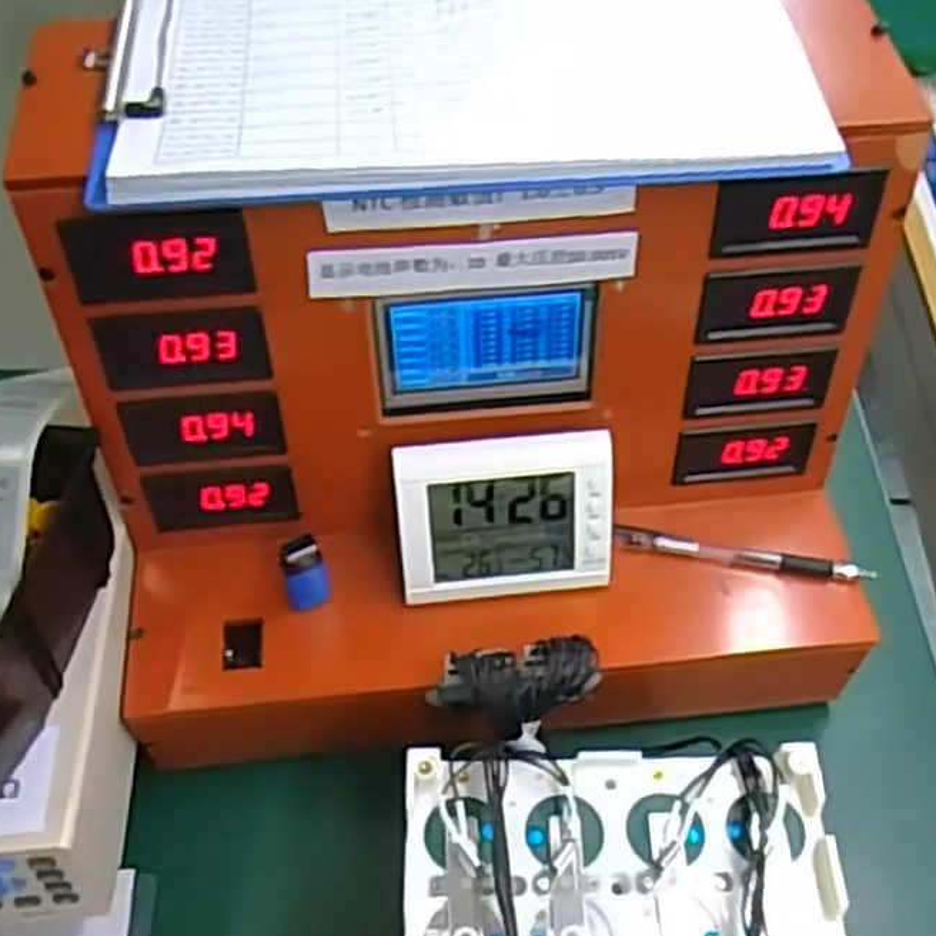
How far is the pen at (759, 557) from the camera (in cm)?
58.7
